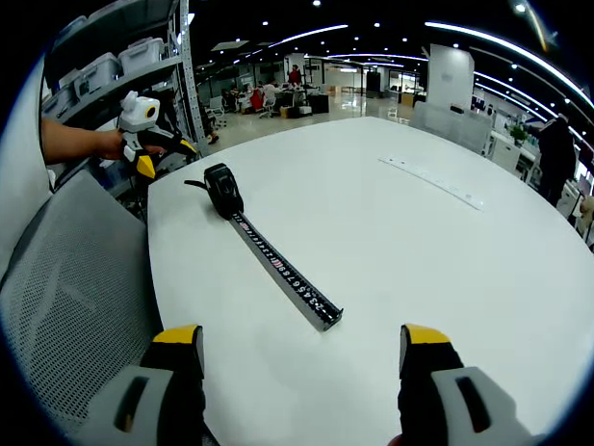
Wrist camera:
(1) Camera-to-pixel (210, 327) range?
Solution: 7.7 inches
(2) For this image, determine the depth of pixel (261, 144).
Solution: 26.2 inches
(3) Determine the distance from pixel (317, 71) to pixel (261, 144).
Solution: 242.9 inches
(4) I need to know which of pixel (168, 257) and pixel (272, 106) is farther from the camera.
Solution: pixel (272, 106)
(5) Let me know the depth of pixel (227, 296).
Solution: 9.0 inches
(6) does pixel (317, 71) sit closer to the lens than pixel (222, 217) does
Solution: no
